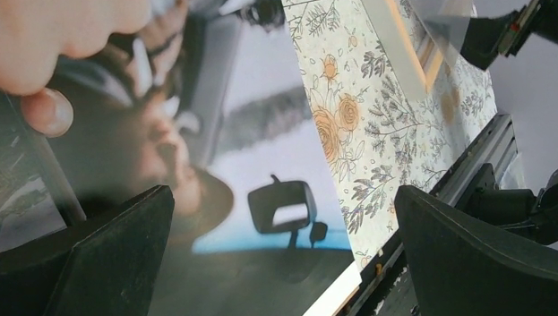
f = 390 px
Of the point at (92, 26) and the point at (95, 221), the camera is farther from the point at (92, 26).
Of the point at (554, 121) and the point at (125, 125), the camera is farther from the point at (554, 121).
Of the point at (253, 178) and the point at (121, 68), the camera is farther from the point at (253, 178).
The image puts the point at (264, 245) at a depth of 8.5 in.
